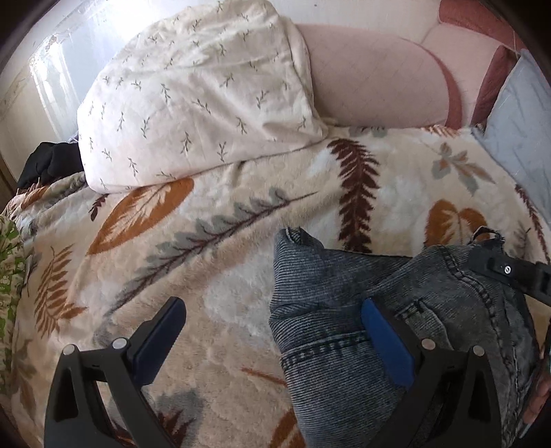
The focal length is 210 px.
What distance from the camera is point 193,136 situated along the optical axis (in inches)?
8.43

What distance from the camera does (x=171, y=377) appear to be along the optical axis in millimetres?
113

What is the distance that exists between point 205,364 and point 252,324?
45 millimetres

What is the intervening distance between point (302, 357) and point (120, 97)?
0.335 m

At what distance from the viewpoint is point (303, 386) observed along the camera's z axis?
0.267 ft

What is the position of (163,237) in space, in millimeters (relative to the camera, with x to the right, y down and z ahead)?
(-108, 1, 191)

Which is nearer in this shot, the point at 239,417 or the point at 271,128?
the point at 239,417

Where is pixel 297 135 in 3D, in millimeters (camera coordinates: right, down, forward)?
(31, -121, 231)

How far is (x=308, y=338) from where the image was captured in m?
0.093

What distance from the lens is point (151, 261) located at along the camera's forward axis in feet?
0.571

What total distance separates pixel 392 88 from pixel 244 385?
459 millimetres

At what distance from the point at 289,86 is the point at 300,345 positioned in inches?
10.60

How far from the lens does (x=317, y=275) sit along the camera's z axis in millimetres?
111

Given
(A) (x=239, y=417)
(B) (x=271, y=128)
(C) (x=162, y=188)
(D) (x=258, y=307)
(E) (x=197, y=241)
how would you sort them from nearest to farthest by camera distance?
(A) (x=239, y=417) → (D) (x=258, y=307) → (E) (x=197, y=241) → (B) (x=271, y=128) → (C) (x=162, y=188)

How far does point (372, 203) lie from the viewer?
18.7cm

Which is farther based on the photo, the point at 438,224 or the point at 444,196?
the point at 444,196

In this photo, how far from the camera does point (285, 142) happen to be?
24.0 cm

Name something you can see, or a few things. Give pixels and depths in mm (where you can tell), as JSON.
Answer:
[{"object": "white patterned pillow", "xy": [193, 97], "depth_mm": 187}, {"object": "leaf-print blanket", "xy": [224, 224], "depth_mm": 191}, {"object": "grey-blue pillow", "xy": [523, 121]}, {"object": "folded grey-blue denim pants", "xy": [344, 293], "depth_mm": 107}, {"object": "pink bolster", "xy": [372, 79], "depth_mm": 258}]
